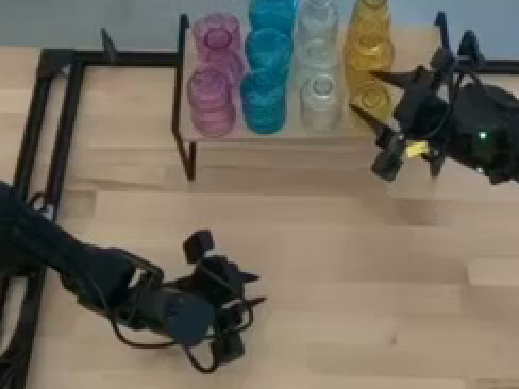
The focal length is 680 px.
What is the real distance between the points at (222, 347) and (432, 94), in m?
0.43
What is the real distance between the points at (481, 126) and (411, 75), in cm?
15.5
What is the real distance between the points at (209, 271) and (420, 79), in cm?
36.6
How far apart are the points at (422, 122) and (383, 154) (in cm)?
7.0
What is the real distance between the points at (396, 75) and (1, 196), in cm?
49.5
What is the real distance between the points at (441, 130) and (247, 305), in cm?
36.3
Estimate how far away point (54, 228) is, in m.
0.75
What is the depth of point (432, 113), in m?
0.81
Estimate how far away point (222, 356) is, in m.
0.90
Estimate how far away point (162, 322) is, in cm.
78.4
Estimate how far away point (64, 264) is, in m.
0.77
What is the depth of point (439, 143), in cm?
82.8
